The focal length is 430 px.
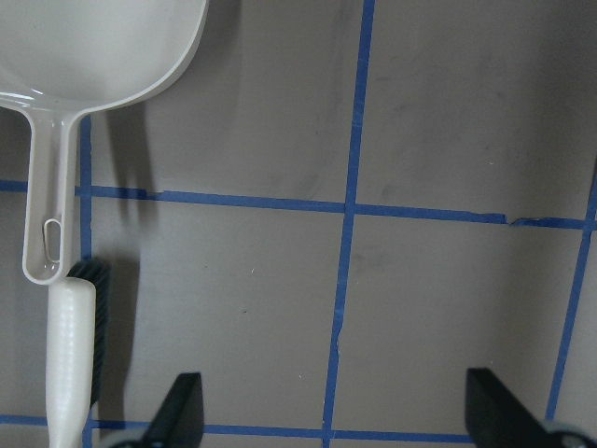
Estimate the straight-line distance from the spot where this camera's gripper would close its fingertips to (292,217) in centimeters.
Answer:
25.1

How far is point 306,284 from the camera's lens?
414mm

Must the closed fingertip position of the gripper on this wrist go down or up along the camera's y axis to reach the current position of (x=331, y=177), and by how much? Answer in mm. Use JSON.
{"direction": "up", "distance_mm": 102}

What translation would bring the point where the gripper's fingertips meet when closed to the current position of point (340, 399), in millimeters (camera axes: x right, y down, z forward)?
(29, 118, 276)

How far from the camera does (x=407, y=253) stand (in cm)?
41.3

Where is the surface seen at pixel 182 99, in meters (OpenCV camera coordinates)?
(-0.103, -0.111, 0.380)

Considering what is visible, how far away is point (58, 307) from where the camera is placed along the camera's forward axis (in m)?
0.35

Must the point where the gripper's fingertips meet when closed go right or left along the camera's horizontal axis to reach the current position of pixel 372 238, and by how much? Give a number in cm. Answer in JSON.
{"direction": "right", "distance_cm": 5.7}

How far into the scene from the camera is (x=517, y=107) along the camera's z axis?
39.4 centimetres

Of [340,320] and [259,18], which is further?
[340,320]

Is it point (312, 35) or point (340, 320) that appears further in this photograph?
point (340, 320)

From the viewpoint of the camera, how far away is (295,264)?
410 millimetres

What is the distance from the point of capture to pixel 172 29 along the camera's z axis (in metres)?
0.36

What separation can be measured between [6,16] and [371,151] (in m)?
0.33

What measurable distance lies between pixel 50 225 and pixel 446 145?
337 millimetres

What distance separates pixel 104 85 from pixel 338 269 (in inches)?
10.42

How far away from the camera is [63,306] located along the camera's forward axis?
34.5 cm

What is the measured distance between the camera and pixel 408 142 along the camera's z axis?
1.294 feet

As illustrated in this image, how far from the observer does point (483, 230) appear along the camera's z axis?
1.354ft

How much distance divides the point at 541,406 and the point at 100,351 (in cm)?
44.7

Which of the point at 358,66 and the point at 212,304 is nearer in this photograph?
the point at 358,66

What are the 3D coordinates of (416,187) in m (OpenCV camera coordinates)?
(0.109, -0.036, 0.402)

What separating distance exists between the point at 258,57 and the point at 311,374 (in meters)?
0.30

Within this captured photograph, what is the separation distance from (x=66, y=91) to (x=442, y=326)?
16.06 inches

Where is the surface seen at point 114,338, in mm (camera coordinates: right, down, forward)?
(-177, 108, 413)
